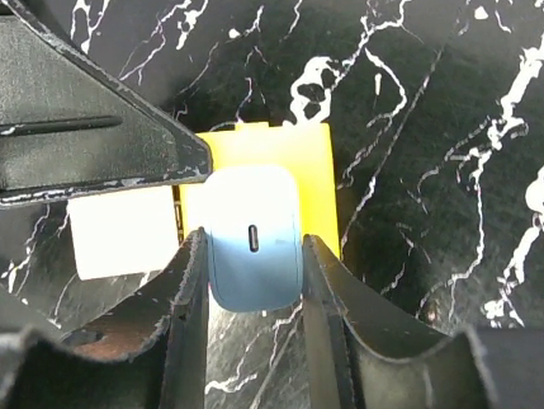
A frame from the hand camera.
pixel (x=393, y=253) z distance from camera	0.246 metres
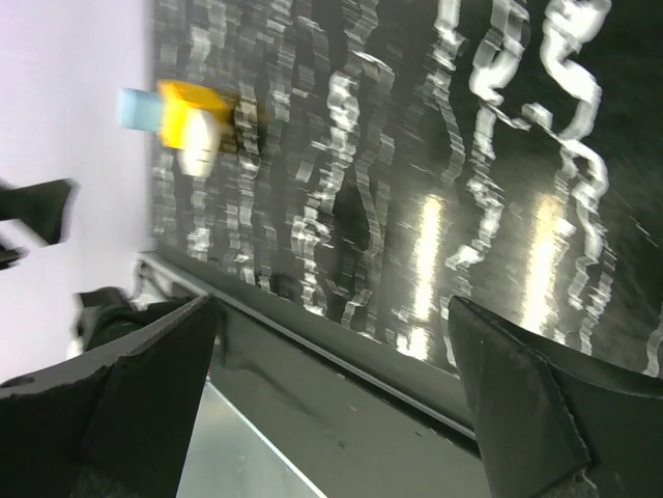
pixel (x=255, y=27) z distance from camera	0.406 metres
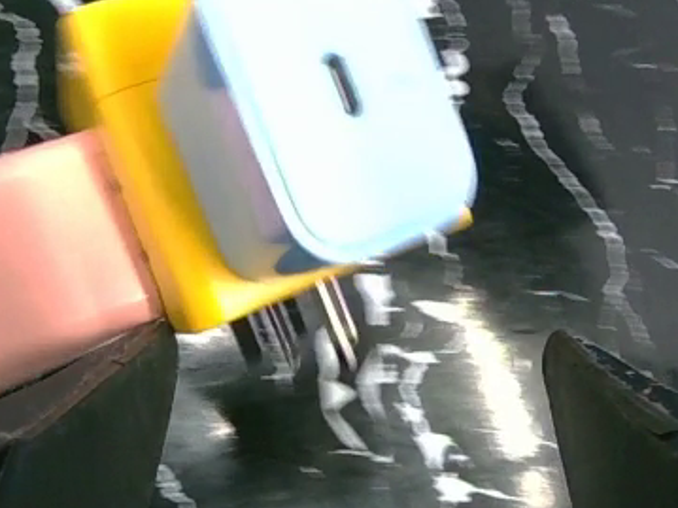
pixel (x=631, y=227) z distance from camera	0.230 metres
